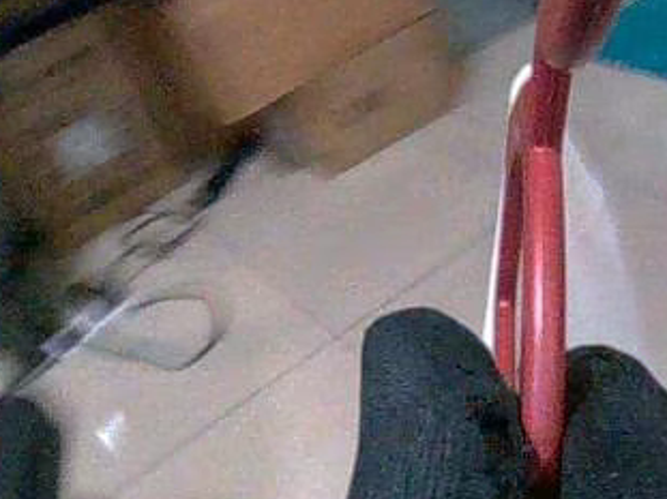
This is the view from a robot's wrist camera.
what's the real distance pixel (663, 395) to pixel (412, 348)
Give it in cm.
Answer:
2.5
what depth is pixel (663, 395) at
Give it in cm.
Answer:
8.1
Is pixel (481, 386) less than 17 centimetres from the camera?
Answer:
yes
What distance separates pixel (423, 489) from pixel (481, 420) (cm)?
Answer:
0.9
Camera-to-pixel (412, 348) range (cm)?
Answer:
8.4
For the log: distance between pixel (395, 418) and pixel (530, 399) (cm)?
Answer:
1.3
